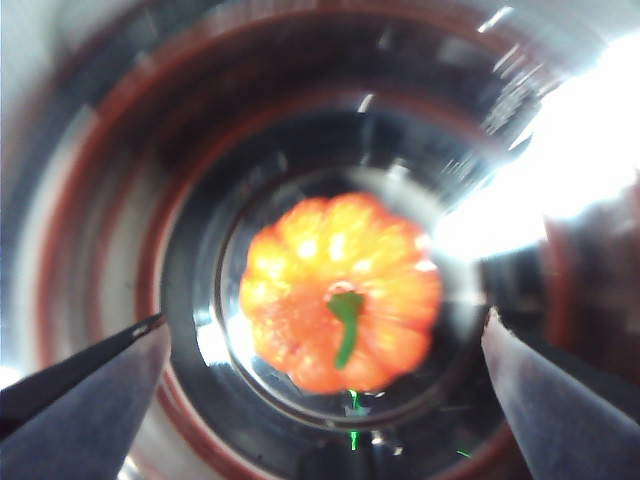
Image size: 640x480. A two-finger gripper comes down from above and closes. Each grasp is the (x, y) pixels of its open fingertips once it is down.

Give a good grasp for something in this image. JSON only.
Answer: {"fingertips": [[249, 354], [429, 241]]}

